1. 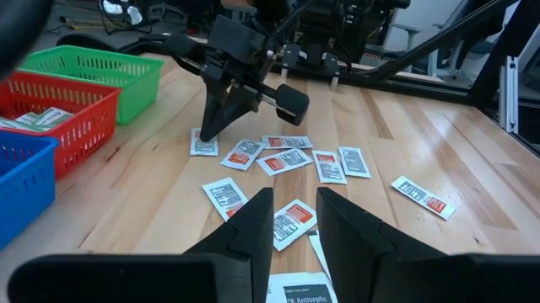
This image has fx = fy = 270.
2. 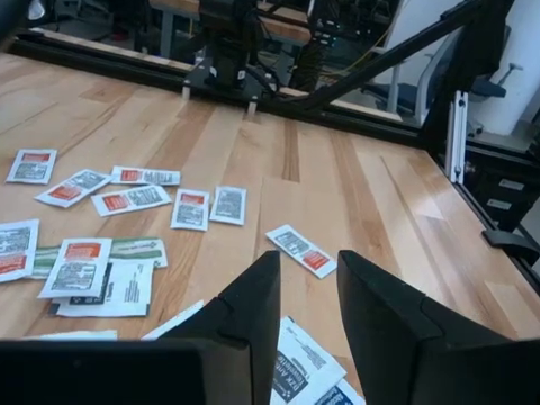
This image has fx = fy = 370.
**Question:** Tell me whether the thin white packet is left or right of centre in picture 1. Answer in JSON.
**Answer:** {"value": "right"}

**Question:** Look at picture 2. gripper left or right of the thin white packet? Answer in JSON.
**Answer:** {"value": "right"}

